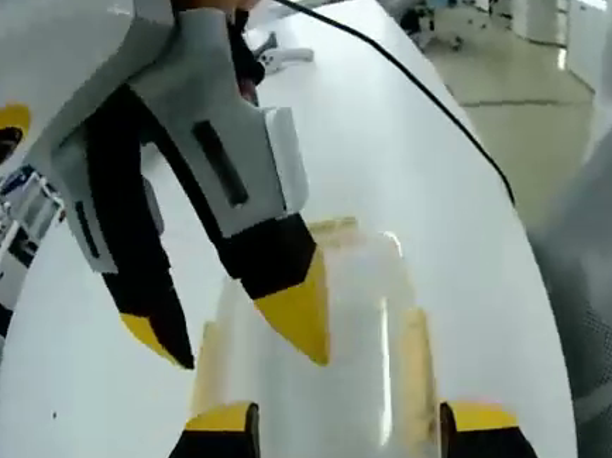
Q: Compute the depth of point (477, 102) in camera coordinates. Tell me briefly.
A: Roughly 165.6 cm from the viewpoint.
Q: Please tell me the depth of point (590, 216) as seen from the camera. Tell me briefly.
A: Somewhere near 14.5 cm.
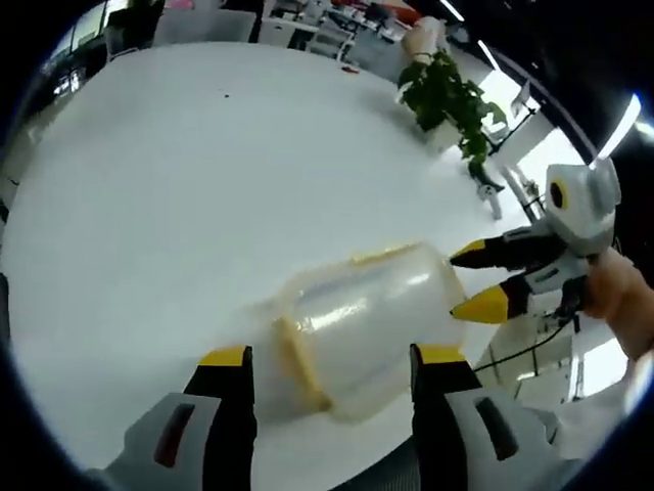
Q: Compute the depth of point (385, 225) in camera coordinates. Tell me briefly.
A: Roughly 30.8 cm from the viewpoint.
Q: Please tell me the depth of the potted plant at (445, 97) as seen from the camera. Tell me briefly.
A: Somewhere near 42.4 cm.
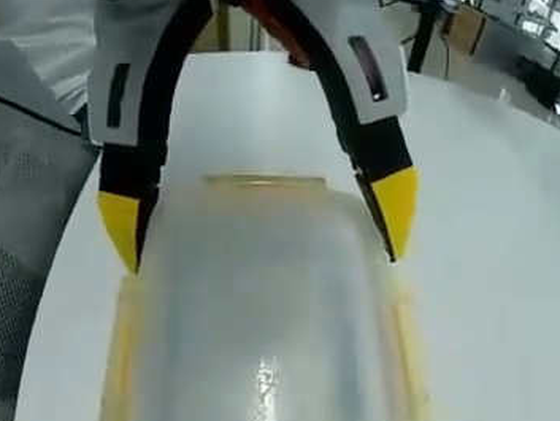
Q: Compute the depth of point (157, 180) in camera coordinates. Tell me briefly.
A: Roughly 14.5 cm from the viewpoint.
Q: Please tell me the depth of point (276, 134) as seen from the camera. Tell me briefly.
A: Somewhere near 33.0 cm.
